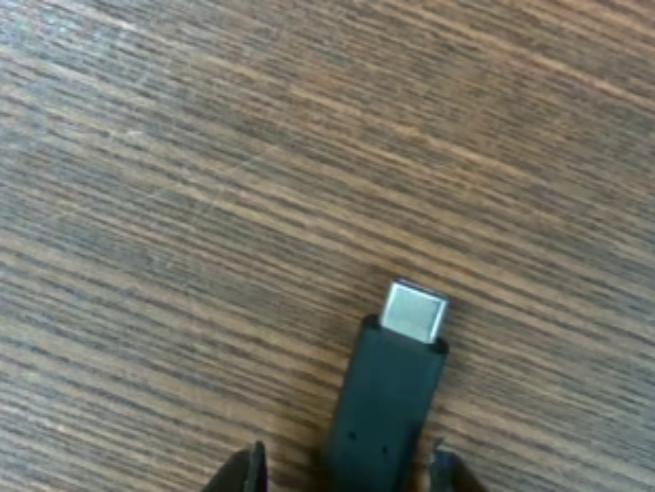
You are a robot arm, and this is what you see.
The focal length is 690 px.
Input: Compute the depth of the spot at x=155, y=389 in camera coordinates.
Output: 4.0 inches
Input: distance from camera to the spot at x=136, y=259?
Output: 3.9 inches
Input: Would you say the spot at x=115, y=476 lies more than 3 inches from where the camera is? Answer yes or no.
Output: Yes
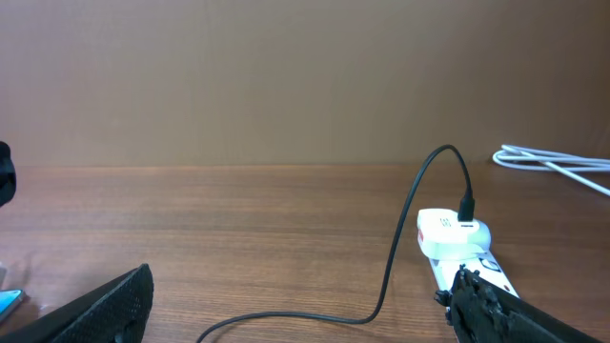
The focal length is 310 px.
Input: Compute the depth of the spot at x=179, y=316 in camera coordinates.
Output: 12.2 inches
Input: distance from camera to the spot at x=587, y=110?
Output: 21.1 inches
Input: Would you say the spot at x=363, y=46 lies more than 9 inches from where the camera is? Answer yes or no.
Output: Yes
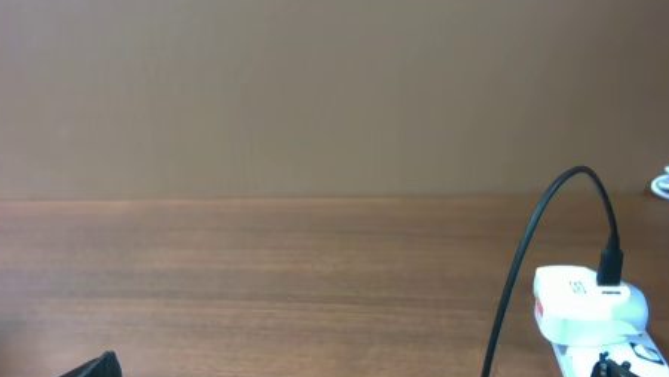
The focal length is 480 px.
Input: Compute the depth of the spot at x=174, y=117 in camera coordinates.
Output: 24.9 inches
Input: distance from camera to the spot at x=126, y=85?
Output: 24.5 inches
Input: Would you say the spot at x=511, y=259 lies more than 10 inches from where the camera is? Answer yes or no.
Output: Yes
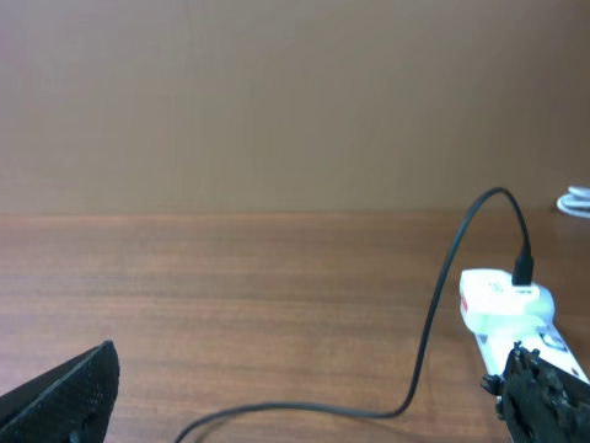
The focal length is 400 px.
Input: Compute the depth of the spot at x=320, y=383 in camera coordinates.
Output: 12.7 inches
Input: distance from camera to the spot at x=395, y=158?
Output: 23.0 inches
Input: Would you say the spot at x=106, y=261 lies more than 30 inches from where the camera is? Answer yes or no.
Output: No
